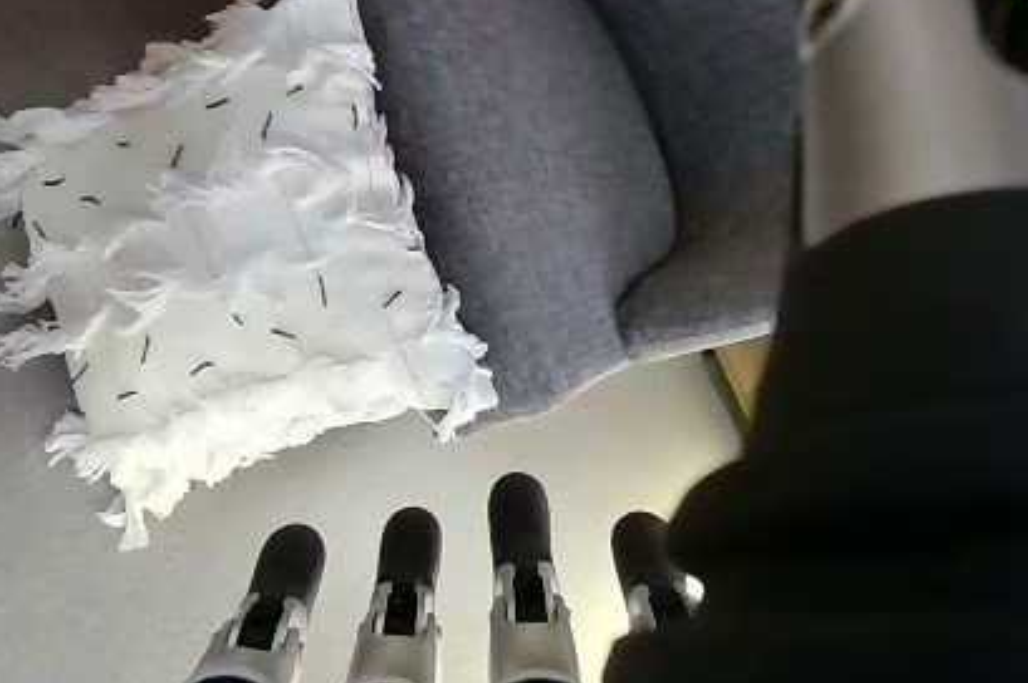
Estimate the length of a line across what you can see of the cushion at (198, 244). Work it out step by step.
Real span ≈ 36.1 cm
Edges: (135, 70), (275, 452)
Span in the image = √((275 − 135)² + (452 − 70)²) = 407 px
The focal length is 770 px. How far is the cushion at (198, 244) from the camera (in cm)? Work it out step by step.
Distance from the camera = focal length × real span ÷ span in the image = 770 × 36.1 ÷ 407 = 68.3 cm
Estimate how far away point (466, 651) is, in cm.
107.4
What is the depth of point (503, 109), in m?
0.79
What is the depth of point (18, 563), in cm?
69.5
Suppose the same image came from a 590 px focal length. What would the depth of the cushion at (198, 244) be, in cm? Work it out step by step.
Distance from the camera = focal length × real span ÷ span in the image = 590 × 36.1 ÷ 407 = 52.3 cm
